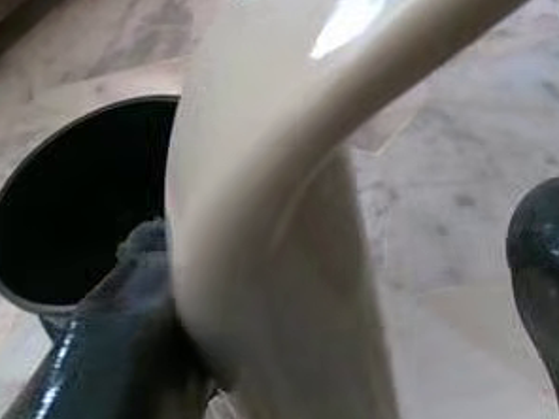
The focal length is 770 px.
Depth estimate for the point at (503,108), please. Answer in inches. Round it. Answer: 44 inches, roughly.
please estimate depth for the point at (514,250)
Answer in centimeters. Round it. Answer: I'd estimate 10 centimeters.
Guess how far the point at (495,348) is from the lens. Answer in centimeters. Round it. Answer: The camera is 87 centimeters from the point at (495,348).
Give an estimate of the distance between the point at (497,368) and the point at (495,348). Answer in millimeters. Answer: About 27 millimeters apart.
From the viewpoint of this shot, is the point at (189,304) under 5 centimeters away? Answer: No.
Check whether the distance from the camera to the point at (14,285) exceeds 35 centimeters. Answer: Yes.
